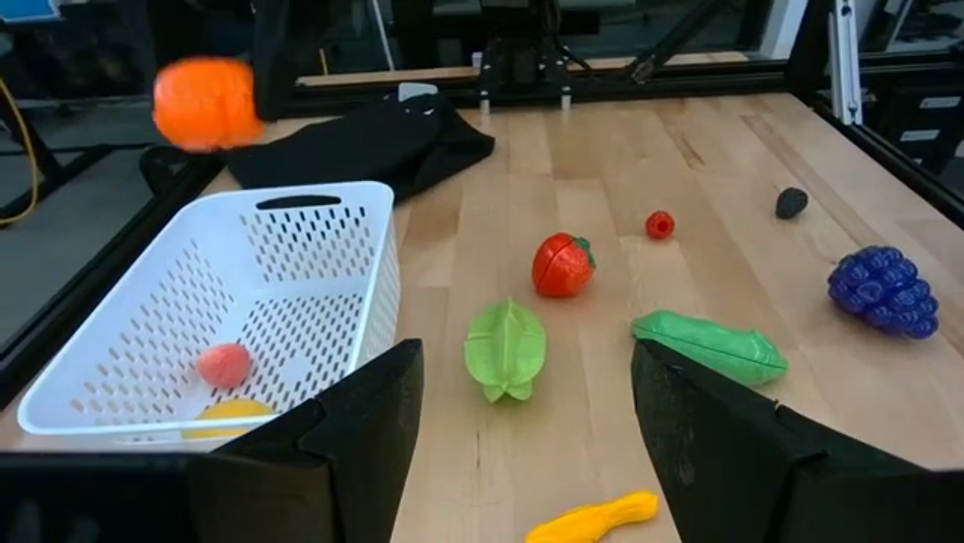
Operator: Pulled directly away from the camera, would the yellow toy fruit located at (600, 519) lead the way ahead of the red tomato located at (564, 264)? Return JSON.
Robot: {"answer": "no"}
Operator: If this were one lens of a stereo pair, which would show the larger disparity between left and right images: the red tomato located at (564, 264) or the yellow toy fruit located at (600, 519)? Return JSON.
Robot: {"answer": "the yellow toy fruit"}
